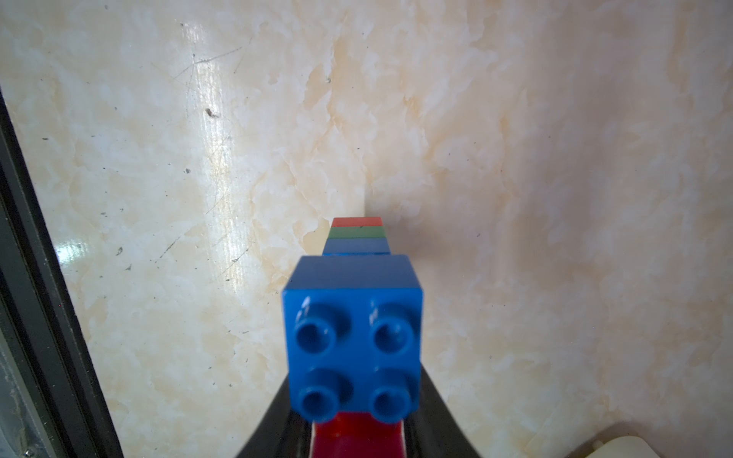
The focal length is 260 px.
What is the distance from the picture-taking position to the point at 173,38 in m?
0.174

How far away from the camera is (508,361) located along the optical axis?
0.255m

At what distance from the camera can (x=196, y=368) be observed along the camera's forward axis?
24.5cm

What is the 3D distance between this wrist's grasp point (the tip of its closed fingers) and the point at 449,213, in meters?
0.151

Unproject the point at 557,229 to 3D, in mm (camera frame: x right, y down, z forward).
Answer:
(172, 7, 220)

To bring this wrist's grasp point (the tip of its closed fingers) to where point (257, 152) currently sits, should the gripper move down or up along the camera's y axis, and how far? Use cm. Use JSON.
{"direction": "up", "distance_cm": 9.9}

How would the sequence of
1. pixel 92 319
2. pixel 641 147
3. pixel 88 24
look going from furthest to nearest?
pixel 92 319 > pixel 641 147 > pixel 88 24

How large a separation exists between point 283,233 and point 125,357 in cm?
19.2

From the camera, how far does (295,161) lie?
198mm

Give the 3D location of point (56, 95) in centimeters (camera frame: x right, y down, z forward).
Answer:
(-21.3, -8.3, 18.1)

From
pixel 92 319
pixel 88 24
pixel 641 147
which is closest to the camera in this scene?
pixel 88 24

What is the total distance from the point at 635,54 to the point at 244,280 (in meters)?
0.343

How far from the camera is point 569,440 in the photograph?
0.938 feet

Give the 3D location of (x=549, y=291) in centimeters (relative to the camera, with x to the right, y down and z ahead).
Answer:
(17.7, 6.0, 23.6)

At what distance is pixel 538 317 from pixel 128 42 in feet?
1.275

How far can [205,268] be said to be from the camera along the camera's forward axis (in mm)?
219

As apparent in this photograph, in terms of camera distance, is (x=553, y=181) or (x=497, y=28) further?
(x=553, y=181)

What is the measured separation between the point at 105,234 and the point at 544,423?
45.7cm

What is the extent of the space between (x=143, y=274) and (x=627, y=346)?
1.500 feet

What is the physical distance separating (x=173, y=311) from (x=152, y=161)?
122 mm

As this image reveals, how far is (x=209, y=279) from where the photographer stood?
221 millimetres

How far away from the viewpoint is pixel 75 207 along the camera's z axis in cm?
20.2

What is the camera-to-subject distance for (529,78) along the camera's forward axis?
0.618 ft

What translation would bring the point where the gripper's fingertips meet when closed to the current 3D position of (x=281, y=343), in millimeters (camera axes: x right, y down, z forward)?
(-72, 56, 146)

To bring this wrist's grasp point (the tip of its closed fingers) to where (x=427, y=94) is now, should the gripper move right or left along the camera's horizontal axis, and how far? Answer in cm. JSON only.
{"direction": "right", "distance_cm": 5.1}

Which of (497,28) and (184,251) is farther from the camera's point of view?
(184,251)

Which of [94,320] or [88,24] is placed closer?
[88,24]
